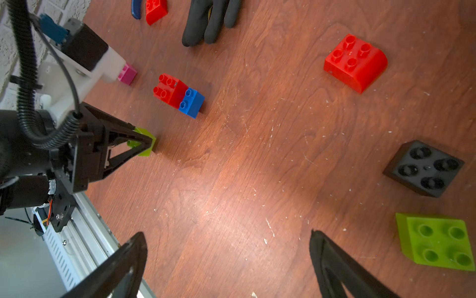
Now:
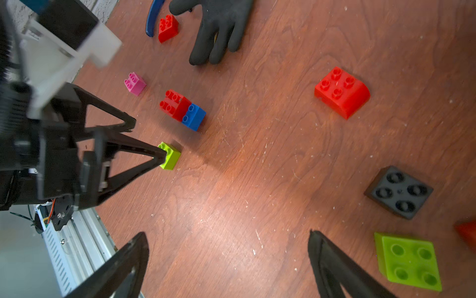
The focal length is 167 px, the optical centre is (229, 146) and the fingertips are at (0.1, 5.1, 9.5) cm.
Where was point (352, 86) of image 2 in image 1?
[368, 54]
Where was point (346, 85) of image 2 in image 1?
[361, 54]
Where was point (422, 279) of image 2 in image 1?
[454, 260]
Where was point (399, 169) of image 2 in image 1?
[424, 143]
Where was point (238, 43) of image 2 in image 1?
[235, 18]
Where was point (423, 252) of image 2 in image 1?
[455, 231]
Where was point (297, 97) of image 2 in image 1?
[305, 73]
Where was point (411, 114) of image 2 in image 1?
[434, 82]
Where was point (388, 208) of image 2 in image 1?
[412, 186]
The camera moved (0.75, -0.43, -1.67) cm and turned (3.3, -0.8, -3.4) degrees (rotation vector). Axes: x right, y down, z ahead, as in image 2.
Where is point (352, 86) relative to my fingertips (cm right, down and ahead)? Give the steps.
Same point in image 1: (368, 54)
Lens distortion: small
Corrected for the turn = (368, 54) rotated by (-3.3, 0.8, 3.4) degrees = (373, 73)
Disparity in x = 373 − 352 = 21 px
Pixels from centre = 373 − 229 = 144 px
Depth = (focal length × move right − pixels from centre × move ahead) ÷ disparity = (167 × 0.75 − 144 × (-1.67)) ÷ 21 = (125.25 − (-240.48)) ÷ 21 = 365.73 ÷ 21 = 17.4 cm
Right of the camera ≈ 12.9 cm
Down from the camera ≈ -5.9 cm
From the fingertips = (right, down, depth) − fingertips = (12.9, -5.9, 17.4) − (0.1, 5.1, 9.5) = (12.8, -11.0, 7.9) cm
If I closed now, would that point be between the fingertips? no
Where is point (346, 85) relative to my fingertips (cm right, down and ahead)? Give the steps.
Same point in image 1: (361, 54)
Lens distortion: small
Corrected for the turn = (361, 54) rotated by (-3.3, 0.8, 3.4) degrees = (366, 73)
Disparity in x = 366 − 346 = 20 px
Pixels from centre = 366 − 229 = 137 px
Depth = (focal length × move right − pixels from centre × move ahead) ÷ disparity = (167 × 0.75 − 137 × (-1.67)) ÷ 20 = (125.25 − (-228.79)) ÷ 20 = 354.04 ÷ 20 = 17.7 cm
Right of the camera ≈ 12.4 cm
Down from the camera ≈ -6.0 cm
From the fingertips = (right, down, depth) − fingertips = (12.4, -6.0, 17.7) − (0.1, 5.1, 9.5) = (12.3, -11.1, 8.2) cm
If I closed now, would that point be between the fingertips? no
